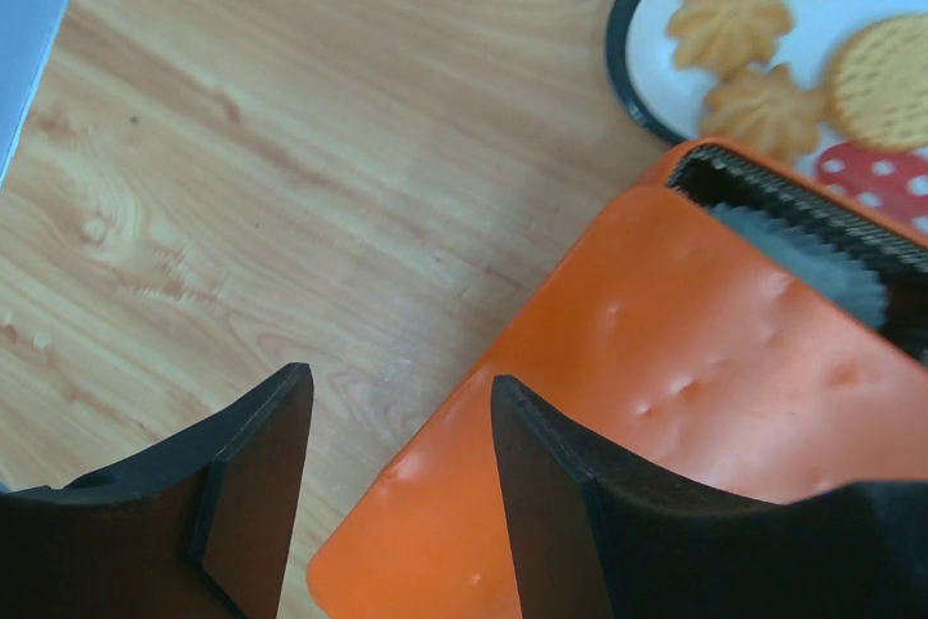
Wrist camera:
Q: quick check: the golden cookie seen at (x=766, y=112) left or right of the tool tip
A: right
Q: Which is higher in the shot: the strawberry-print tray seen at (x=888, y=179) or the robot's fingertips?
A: the strawberry-print tray seen at (x=888, y=179)
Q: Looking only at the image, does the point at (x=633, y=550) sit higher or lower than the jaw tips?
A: lower
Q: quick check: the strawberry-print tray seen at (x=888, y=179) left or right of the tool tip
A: right
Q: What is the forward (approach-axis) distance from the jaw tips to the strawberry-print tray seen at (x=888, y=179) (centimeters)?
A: about 10 cm
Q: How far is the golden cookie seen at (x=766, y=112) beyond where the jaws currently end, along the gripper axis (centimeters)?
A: about 11 cm
